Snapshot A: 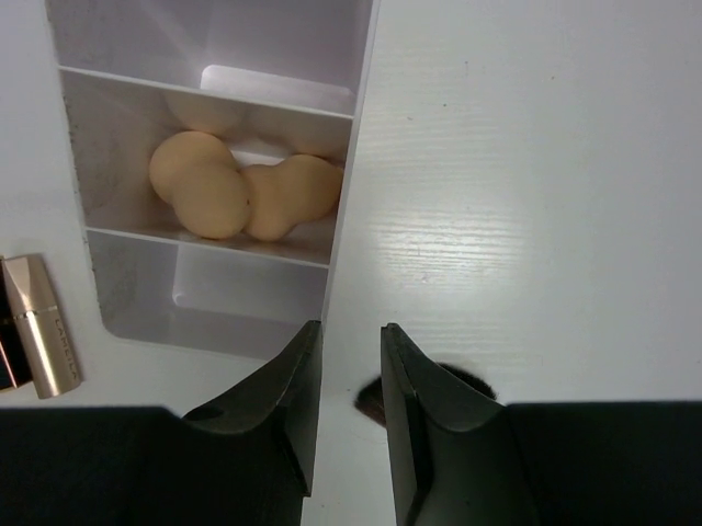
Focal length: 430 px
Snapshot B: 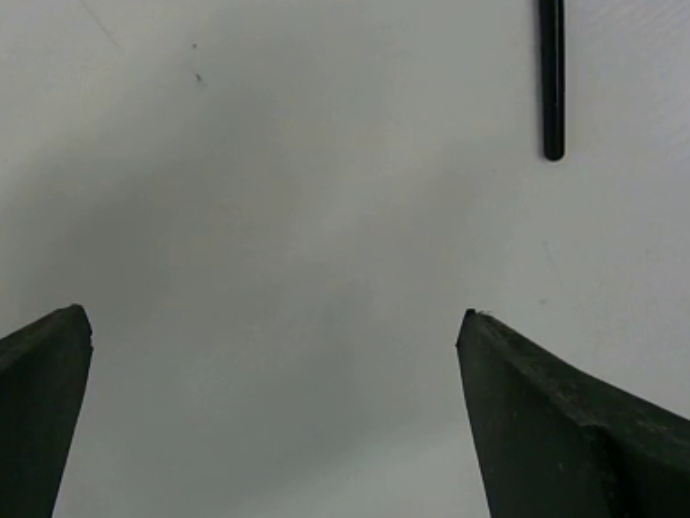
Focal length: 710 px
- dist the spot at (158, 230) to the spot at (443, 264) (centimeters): 8.8
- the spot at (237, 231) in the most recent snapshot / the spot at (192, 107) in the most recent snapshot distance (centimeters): 4.0
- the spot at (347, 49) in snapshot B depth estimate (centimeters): 19.4
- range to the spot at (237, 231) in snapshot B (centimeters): 21.6
